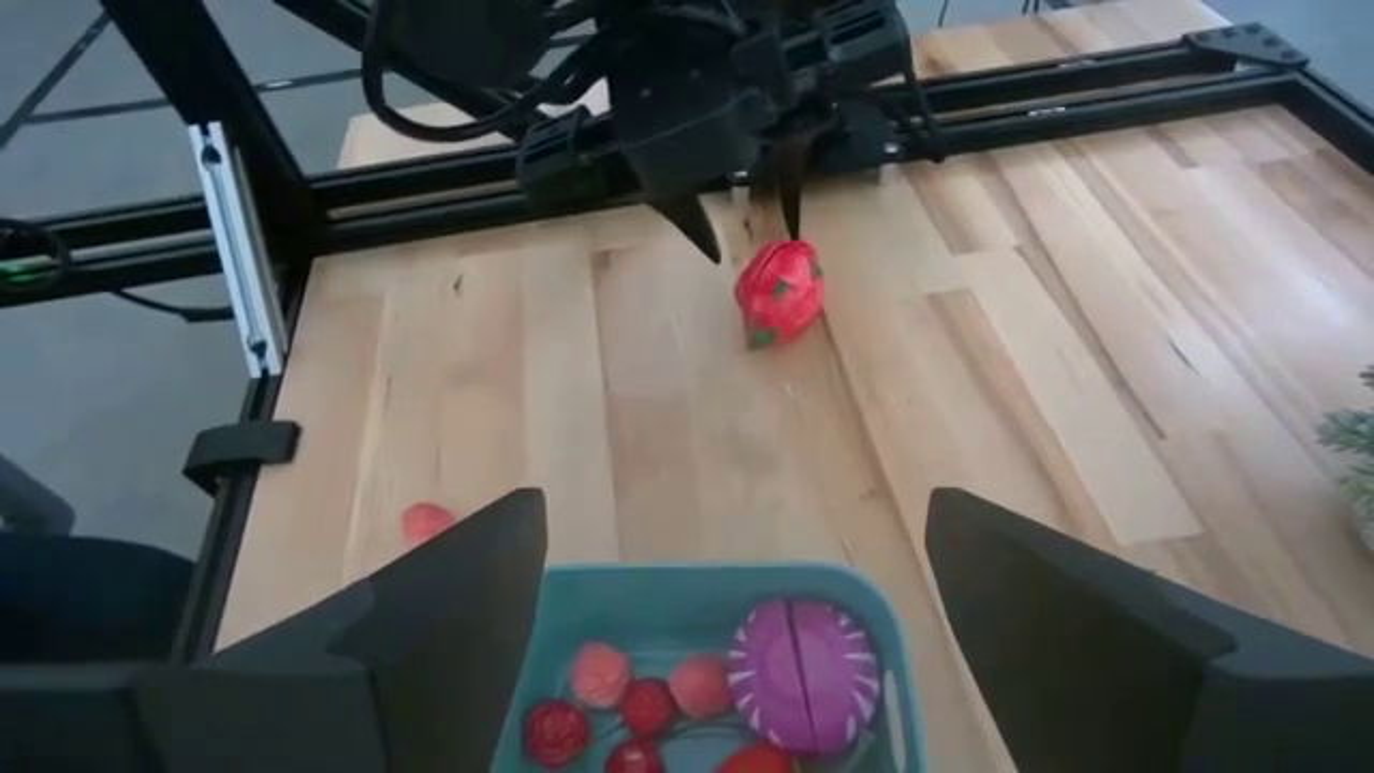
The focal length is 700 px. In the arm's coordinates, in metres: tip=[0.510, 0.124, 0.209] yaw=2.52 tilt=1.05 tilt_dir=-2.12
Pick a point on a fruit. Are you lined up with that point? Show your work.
Fruit: at (778, 290)
Where the gripper would land if it went straight down: below the picture
Offset right in the picture ≈ 0.020 m
Offset up in the picture ≈ 0.232 m
Picture right, in the arm's axes = (cos(yaw), sin(yaw)) = (cos(2.52), sin(2.52)) = (-0.813, 0.582)
Picture up, in the arm's axes = (-sin(yaw), cos(yaw)) = (-0.582, -0.813)
Move = offset right × picture right + offset up × picture up = 0.020 × (-0.813, 0.582) + 0.232 × (-0.582, -0.813) = (-0.151, -0.177) m
Goal = tip + move = (0.510, 0.124) + (-0.151, -0.177) = (0.359, -0.053) m
Length of the move = √((-0.151)² + (-0.177)²) = 0.233 m
Lined up (within 0.02 m)? 0.233 ≥ 0.02, so no
